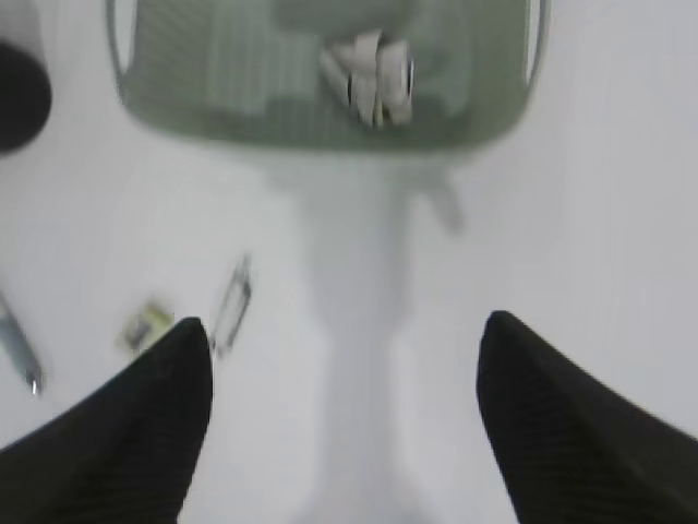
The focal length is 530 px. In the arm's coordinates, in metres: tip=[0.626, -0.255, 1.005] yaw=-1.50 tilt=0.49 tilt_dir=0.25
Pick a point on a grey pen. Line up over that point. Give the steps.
Grey pen: pixel (13, 341)
Going straight down, the gripper lands at: (371, 300)
Gap right in the picture ≈ -0.229 m
Gap up in the picture ≈ -0.024 m
Picture right, in the arm's axes = (cos(yaw), sin(yaw)) = (cos(-1.50), sin(-1.50)) = (0.071, -0.997)
Picture up, in the arm's axes = (-sin(yaw), cos(yaw)) = (0.997, 0.071)
Move = gap right * picture right + gap up * picture up = -0.229 * (0.071, -0.997) + (-0.024) * (0.997, 0.071) = (-0.040, 0.227) m
Goal = tip + move = (0.626, -0.255) + (-0.040, 0.227) = (0.586, -0.028) m
Distance to move = sqrt((-0.040)^2 + 0.227^2) = 0.230 m
Lined up to begin with (within 0.02 m)? 0.230 >= 0.02, so no
